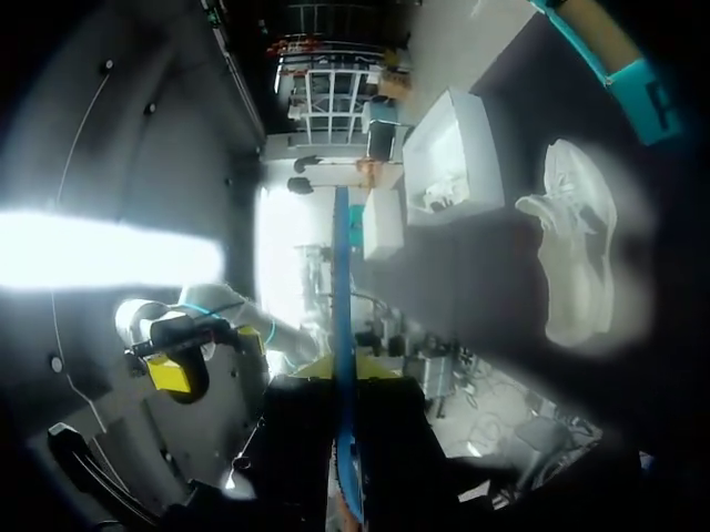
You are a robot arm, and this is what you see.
How far into the scene is pixel 509,114, counting from the camera, in meters? No need to be exact. Answer in a sentence.

I'd estimate 0.3 meters.

Give the depth of pixel 395,170 relative to the camera. (in meters) No need to be exact. Tell me briefly.

3.2 meters or so.

Is distance camera to pixel 221,91 smaller than 2 meters? (Y/N)

N.

I'd like the distance from the camera to pixel 399,111. (in meters) No need to be exact. Tell me briefly.

Approximately 2.9 meters.

Roughly how far is pixel 235,388 from pixel 395,170 in the actual scene, in meters? No need to be exact. Tell me briefly.

Estimated: 4.9 meters.

Depth of pixel 169,242 from the viewer, in meters? No need to be exact. Answer in a sentence.

The camera is 2.3 meters from pixel 169,242.

